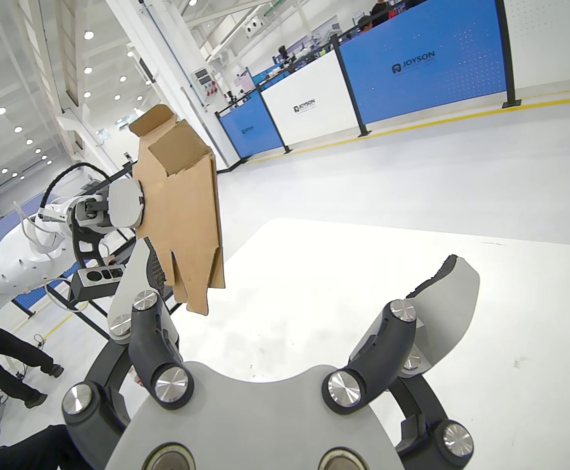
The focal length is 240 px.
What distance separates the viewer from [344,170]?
254.1 cm

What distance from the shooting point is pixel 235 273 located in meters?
0.725

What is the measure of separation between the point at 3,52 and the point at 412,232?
5443 millimetres

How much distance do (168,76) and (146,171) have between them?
13.240 feet

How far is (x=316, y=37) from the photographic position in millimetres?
4448

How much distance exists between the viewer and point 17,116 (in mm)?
3661

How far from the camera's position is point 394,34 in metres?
2.220

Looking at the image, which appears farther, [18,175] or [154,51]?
[18,175]

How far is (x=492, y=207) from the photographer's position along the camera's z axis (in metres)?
1.316

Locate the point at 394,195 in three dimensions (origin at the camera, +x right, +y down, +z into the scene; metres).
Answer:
(0.774, -0.270, 1.795)

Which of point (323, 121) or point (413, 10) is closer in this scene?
point (413, 10)

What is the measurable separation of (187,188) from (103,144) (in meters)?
5.904

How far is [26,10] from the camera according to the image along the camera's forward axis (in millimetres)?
2208

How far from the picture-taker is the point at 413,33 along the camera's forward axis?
212.3 cm

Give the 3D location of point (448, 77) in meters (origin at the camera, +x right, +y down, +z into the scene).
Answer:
(1.503, -1.447, 2.183)

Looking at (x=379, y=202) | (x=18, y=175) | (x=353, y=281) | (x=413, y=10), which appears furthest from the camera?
(x=18, y=175)

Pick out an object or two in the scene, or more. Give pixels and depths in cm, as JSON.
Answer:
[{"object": "carton", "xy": [180, 219], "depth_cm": 22.0}]

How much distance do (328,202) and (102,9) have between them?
4.767m
